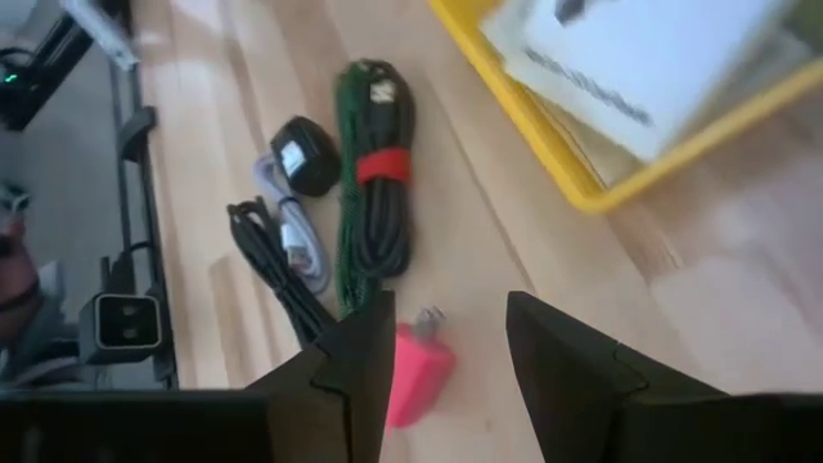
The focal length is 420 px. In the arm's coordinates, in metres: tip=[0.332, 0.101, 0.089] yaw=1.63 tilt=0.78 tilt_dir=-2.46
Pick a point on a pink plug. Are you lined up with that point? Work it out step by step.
Pink plug: pixel (418, 371)
Going straight down, the gripper lands at: (545, 322)
Offset right in the image ≈ -0.051 m
Offset up in the image ≈ -0.022 m
Image right, in the arm's axes = (cos(yaw), sin(yaw)) = (cos(1.63), sin(1.63)) = (-0.059, 0.998)
Image up, in the arm's axes = (-sin(yaw), cos(yaw)) = (-0.998, -0.059)
Move = offset right × image right + offset up × image up = -0.051 × (-0.059, 0.998) + (-0.022) × (-0.998, -0.059) = (0.025, -0.050) m
Target = tip + move = (0.332, 0.101) + (0.025, -0.050) = (0.357, 0.051) m
Length of the move = √(0.025² + (-0.050)²) = 0.056 m
Lined up (within 0.02 m)? 0.056 ≥ 0.02, so no
